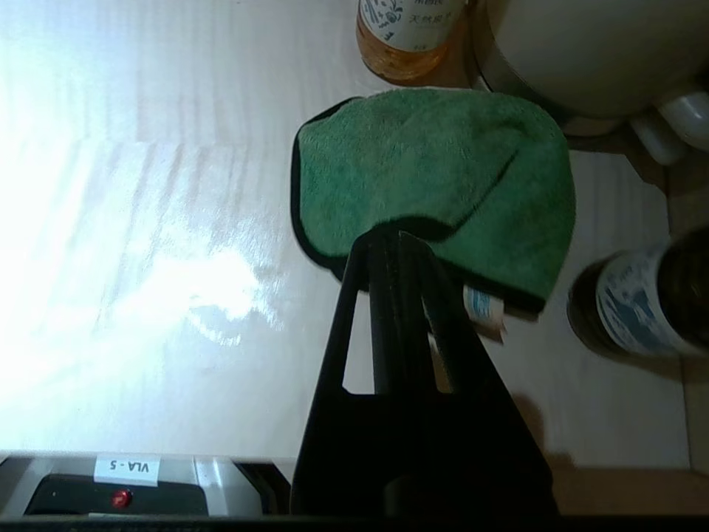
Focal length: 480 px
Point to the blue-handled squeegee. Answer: I'd need a view that shows the blue-handled squeegee, and this one doesn't.
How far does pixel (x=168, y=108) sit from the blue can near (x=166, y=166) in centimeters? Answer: I can't answer that: there isn't a blue can in the photo.
Depth estimate for the dark bottle, please. Use centimeters. Answer: 20.5 centimetres
